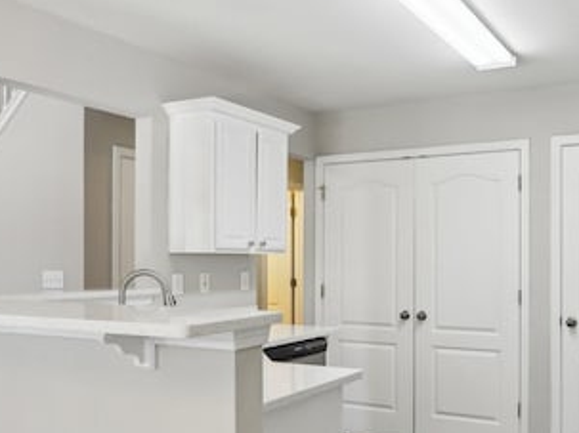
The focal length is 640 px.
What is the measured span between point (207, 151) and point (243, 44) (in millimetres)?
602

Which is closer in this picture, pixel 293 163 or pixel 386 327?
pixel 386 327

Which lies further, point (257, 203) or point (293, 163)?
point (293, 163)

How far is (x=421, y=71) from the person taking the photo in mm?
3874

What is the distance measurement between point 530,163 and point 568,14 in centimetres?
139

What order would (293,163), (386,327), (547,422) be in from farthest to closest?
1. (293,163)
2. (386,327)
3. (547,422)

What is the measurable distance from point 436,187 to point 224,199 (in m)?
1.62

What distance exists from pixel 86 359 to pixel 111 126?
3420 mm

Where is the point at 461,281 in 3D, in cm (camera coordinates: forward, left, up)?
(435, -121, -46)

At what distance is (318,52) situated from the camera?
3.61m

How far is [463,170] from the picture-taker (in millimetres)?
4381

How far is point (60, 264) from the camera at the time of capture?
4654mm

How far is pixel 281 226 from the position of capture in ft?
13.5

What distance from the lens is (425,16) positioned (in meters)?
2.79

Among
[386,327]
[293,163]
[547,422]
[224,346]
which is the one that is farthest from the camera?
[293,163]

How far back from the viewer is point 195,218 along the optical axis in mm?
3660

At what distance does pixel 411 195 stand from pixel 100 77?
2.23 m

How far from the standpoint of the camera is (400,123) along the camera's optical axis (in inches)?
185

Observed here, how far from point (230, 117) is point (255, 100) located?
31.5 inches

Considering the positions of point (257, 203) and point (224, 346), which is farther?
point (257, 203)

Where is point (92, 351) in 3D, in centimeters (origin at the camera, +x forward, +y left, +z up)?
(203, 58, -41)

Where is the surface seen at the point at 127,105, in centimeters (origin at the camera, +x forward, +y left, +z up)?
(355, 81, 57)

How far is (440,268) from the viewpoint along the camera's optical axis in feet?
14.6
